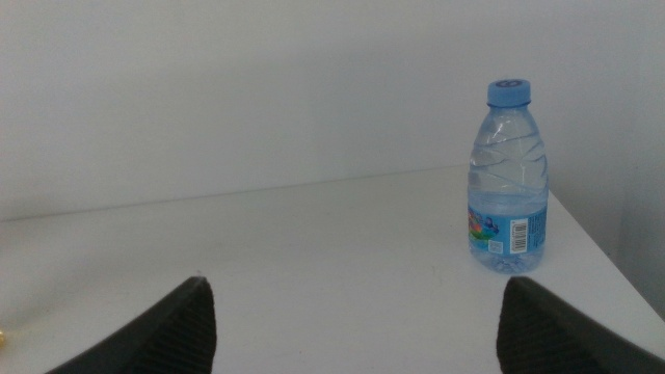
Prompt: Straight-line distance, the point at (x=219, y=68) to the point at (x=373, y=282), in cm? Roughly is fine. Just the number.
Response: 34

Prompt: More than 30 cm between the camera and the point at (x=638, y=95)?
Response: yep

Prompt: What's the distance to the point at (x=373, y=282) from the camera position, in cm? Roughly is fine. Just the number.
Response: 43

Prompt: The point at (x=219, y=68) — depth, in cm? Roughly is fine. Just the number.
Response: 60

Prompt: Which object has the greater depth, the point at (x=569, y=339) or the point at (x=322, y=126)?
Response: point at (x=322, y=126)

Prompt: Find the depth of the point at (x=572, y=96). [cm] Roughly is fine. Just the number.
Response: 60

